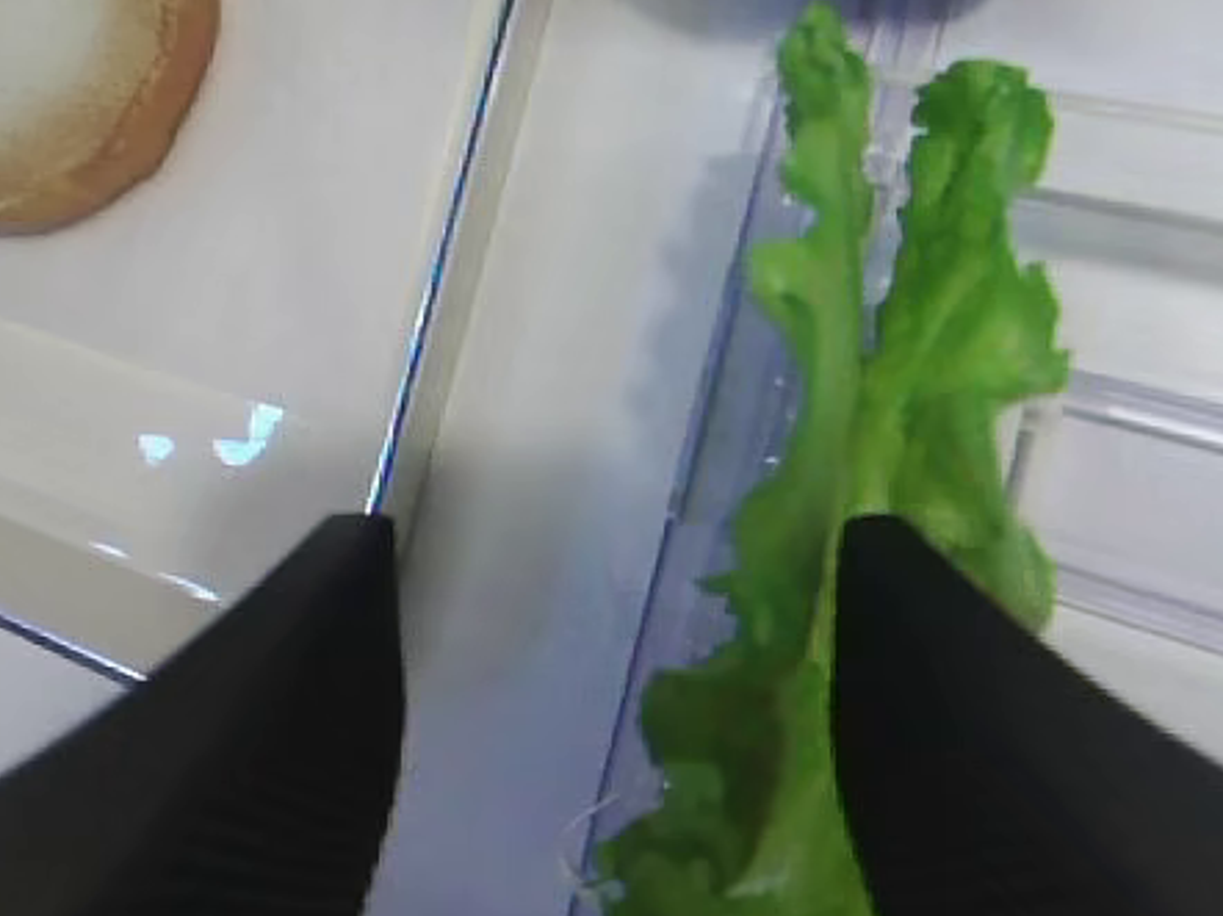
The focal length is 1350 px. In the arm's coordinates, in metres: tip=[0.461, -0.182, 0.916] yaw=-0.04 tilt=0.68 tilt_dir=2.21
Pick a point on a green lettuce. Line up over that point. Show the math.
Green lettuce: at (740, 873)
Where the gripper would land: (909, 545)
Offset right in the image ≈ 0.001 m
Offset up in the image ≈ -0.031 m
Image right, in the arm's axes = (cos(yaw), sin(yaw)) = (cos(-0.04), sin(-0.04)) = (0.999, -0.040)
Image up, in the arm's axes = (-sin(yaw), cos(yaw)) = (0.040, 0.999)
Move = offset right × image right + offset up × image up = 0.001 × (0.999, -0.040) + (-0.031) × (0.040, 0.999) = (0.000, -0.031) m
New position = tip + move = (0.461, -0.182) + (0.000, -0.031) = (0.461, -0.213) m
Length of the move = √(0.000² + (-0.031)²) = 0.031 m
Lined up before the move (within 0.02 m)? 0.031 ≥ 0.02, so no
